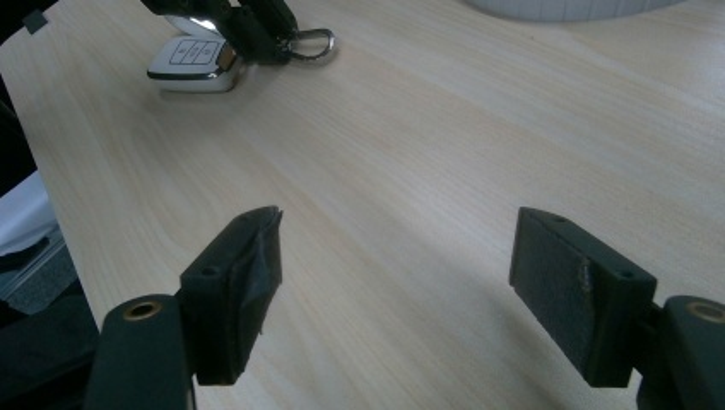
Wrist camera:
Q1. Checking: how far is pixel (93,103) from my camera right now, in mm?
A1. 268 mm

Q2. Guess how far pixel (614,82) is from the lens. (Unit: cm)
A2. 15.2 cm

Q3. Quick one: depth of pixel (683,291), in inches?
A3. 4.4 in

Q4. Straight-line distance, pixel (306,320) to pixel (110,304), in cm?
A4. 10.3 cm

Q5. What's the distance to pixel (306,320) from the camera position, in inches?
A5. 5.6 in

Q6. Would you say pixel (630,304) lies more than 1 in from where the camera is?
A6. yes

